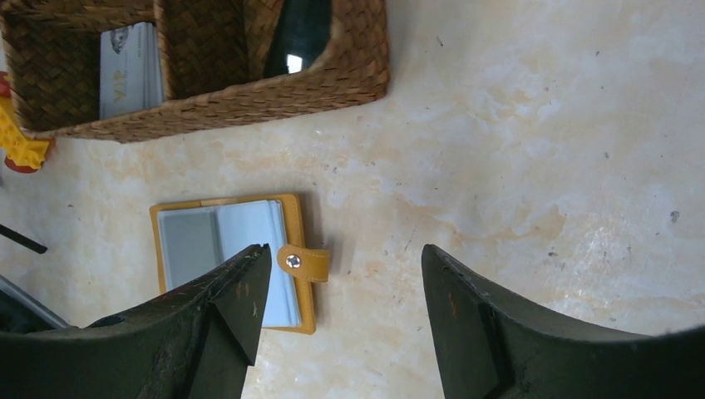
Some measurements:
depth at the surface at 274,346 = 28.8 cm.
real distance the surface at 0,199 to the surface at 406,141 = 48.5 cm.
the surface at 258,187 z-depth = 27.8 cm.
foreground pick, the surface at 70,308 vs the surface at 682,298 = The surface at 682,298.
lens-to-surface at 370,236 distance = 24.8 cm.
